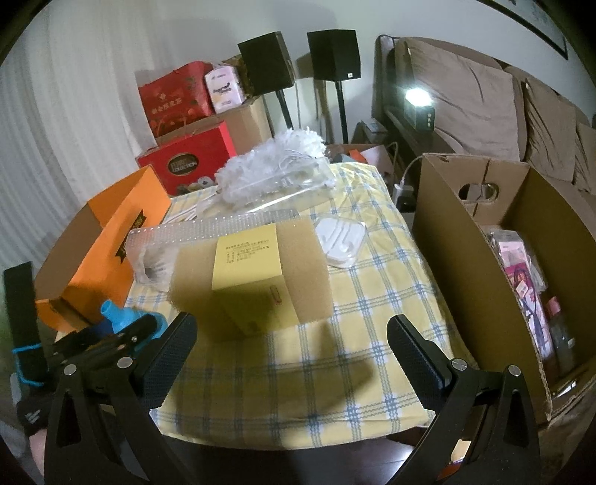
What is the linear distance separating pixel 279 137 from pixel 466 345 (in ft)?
1.248

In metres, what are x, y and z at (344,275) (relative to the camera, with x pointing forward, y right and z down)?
(0.227, 0.054, 0.029)

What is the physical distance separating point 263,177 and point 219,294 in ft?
0.696

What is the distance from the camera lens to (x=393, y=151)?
68.1cm

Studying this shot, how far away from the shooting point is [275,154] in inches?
12.81

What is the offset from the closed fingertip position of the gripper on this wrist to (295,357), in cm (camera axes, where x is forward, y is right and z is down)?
(4.7, 0.2, 5.5)

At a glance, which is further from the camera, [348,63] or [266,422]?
[348,63]

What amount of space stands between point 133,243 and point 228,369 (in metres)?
0.157

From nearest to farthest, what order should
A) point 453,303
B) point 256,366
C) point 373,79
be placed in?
point 256,366 → point 453,303 → point 373,79

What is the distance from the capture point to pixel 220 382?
0.167 meters

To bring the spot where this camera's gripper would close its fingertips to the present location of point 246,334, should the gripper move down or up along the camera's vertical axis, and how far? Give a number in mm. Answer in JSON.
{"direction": "down", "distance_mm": 41}

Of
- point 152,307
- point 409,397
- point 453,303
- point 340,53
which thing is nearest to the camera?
point 409,397

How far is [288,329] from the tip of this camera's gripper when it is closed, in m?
0.077

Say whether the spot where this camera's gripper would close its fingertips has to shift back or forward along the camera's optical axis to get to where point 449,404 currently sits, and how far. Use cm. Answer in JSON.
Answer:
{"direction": "back", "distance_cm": 8.7}

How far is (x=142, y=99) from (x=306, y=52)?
713mm

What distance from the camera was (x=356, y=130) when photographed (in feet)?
3.315

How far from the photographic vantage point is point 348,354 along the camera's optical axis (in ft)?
0.554

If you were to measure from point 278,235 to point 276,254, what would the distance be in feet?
0.065

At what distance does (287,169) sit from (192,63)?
1.896ft

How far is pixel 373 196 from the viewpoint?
303mm

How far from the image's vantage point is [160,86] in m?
0.520

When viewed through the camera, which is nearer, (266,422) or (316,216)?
(266,422)

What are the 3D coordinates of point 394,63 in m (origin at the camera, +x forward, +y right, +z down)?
(0.671, 0.439, -0.780)

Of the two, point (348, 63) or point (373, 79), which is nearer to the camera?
point (348, 63)

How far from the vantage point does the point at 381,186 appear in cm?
33.2

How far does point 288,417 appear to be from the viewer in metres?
0.139

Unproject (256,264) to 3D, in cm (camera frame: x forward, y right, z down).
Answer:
(15.4, -2.4, 1.2)
